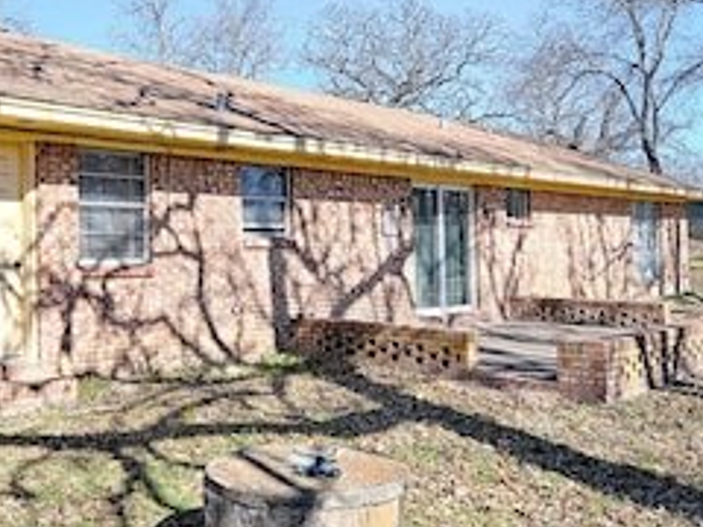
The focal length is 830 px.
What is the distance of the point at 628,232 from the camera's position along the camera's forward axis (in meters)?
19.0

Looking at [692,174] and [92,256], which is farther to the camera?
[692,174]

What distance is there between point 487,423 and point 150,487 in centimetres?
329

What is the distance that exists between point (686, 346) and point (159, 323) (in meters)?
6.03

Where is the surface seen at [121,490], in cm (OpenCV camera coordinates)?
(-154, 149, 536)

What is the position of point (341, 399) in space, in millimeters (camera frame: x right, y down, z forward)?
(-161, 1323, 8324)

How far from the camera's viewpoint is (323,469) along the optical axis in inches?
165

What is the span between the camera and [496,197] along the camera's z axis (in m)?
14.5

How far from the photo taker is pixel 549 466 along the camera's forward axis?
6.57 metres

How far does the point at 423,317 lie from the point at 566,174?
166 inches

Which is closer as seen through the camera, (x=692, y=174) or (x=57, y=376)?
(x=57, y=376)

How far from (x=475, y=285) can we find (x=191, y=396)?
699 centimetres

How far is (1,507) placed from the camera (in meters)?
4.90

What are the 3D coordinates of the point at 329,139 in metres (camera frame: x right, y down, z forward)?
(-0.33, -1.57, 10.39)

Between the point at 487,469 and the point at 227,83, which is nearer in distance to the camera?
the point at 487,469

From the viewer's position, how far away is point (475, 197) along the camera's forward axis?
14.0m

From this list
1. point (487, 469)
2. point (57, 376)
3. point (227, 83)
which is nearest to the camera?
point (487, 469)

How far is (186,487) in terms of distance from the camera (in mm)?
5548

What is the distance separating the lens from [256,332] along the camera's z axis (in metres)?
10.3

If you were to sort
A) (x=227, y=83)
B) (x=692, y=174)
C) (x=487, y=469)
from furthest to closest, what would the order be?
(x=692, y=174) → (x=227, y=83) → (x=487, y=469)

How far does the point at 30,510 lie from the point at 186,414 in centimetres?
248

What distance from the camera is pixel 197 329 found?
31.3ft

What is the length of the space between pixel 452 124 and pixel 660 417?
11.5m
